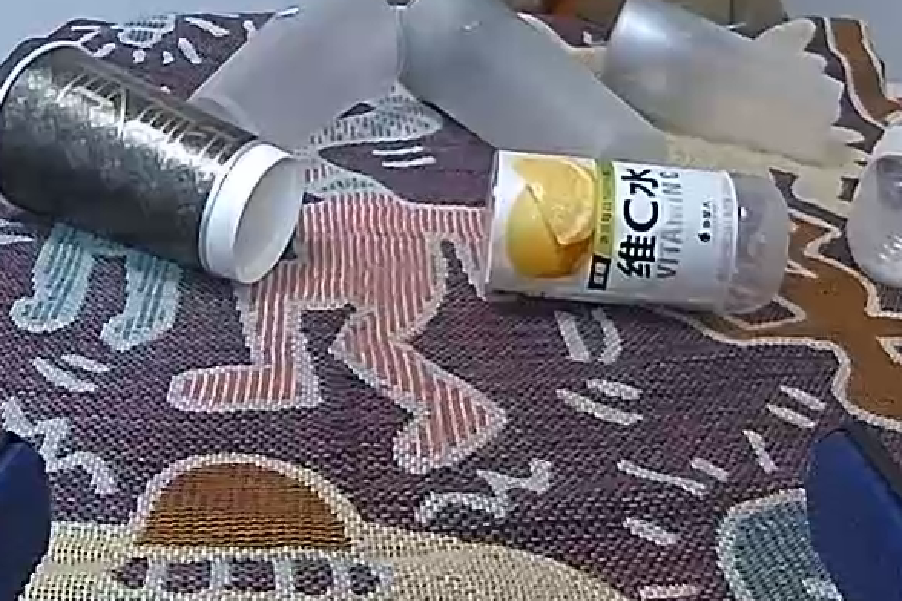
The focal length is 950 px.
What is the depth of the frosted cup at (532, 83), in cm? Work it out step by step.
True span ≈ 7.2 cm
Endpoints: (488, 143), (562, 45)
Apparent span = √((562 − 488)² + (143 − 45)²) = 123 px
Distance = focal length × true span / apparent span = 950 × 7.2 / 123 = 55.6 cm
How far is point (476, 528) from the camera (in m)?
0.288
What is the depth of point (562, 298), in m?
0.402
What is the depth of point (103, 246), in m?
0.433
